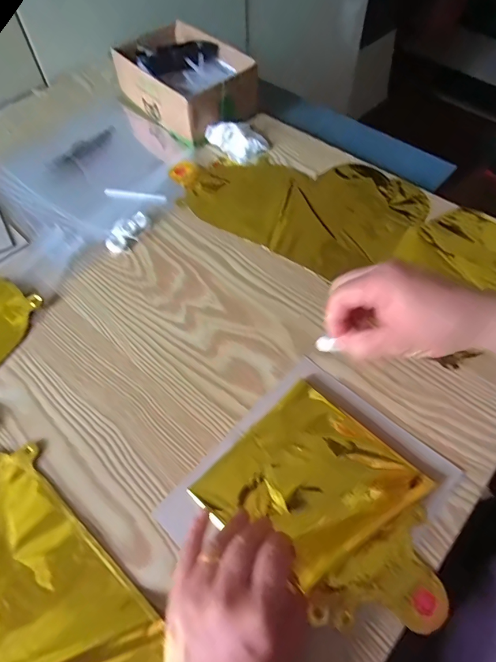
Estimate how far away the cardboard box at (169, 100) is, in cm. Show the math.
Opposite edges: (134, 105), (247, 55)
True span ≈ 18.1 cm
Apparent span = √((247 - 134)² + (105 - 55)²) = 124 px
Focal length ≈ 420 px
Depth = focal length · true span / apparent span = 420 · 18.1 / 124 = 61.3 cm
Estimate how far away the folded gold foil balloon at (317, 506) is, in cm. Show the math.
Opposite edges: (248, 427), (440, 626)
True span ≈ 21.2 cm
Apparent span = √((440 - 248)² + (626 - 427)²) = 277 px
Depth = focal length · true span / apparent span = 420 · 21.2 / 277 = 32.1 cm
